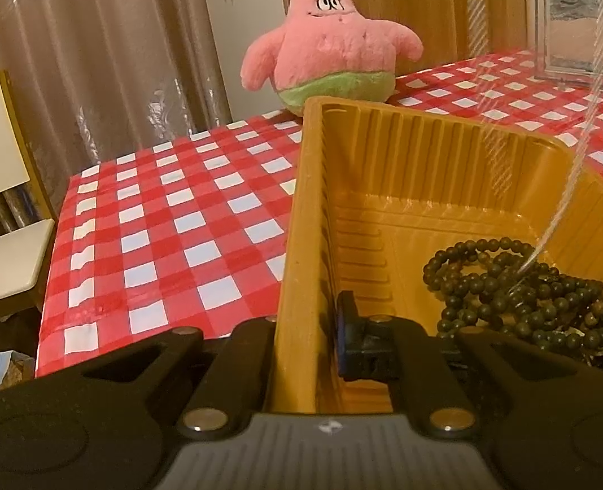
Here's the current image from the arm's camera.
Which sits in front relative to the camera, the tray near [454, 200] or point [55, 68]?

the tray near [454, 200]

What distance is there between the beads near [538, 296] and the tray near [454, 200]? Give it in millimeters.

Looks like 135 mm.

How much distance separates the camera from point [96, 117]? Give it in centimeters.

Point [96, 117] sits about 126.5 cm away.

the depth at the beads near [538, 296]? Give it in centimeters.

Looks like 18.9 cm.

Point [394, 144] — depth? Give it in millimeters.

About 296 mm.

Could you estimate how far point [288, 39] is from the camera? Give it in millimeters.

Depth: 476 mm.

